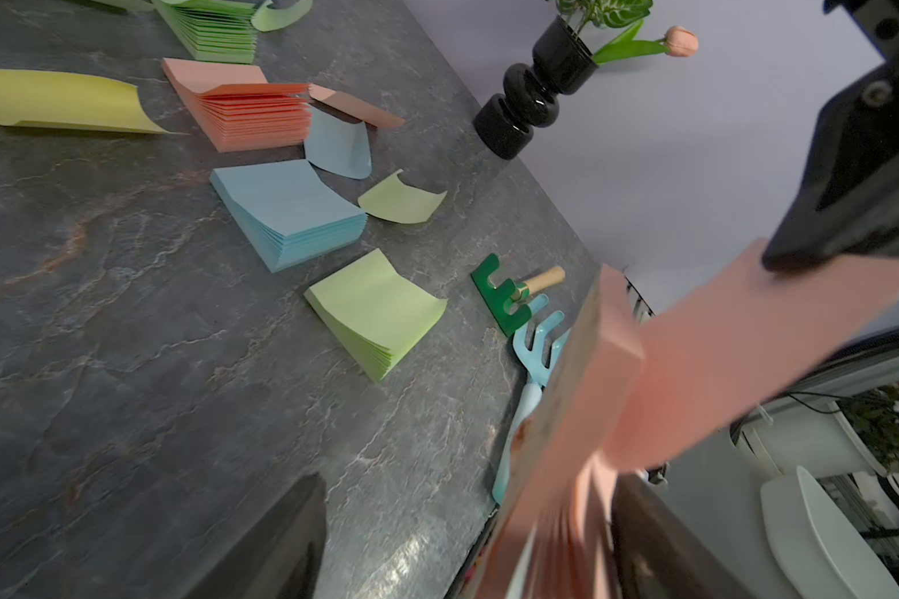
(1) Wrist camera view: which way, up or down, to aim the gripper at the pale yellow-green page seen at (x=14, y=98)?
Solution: Up.
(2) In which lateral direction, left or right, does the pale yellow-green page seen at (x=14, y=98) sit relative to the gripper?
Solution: Left.
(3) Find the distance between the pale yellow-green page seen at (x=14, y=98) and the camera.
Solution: About 20.6 centimetres.
